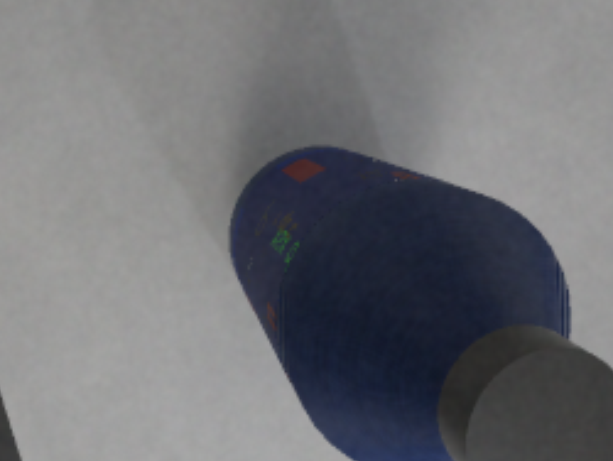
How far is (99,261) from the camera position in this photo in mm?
296

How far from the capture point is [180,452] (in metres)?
0.314

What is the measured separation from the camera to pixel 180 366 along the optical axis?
30.9 centimetres

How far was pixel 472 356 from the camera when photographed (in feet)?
0.464

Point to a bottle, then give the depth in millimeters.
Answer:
(422, 327), 157 millimeters

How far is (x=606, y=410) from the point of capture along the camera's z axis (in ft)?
0.451
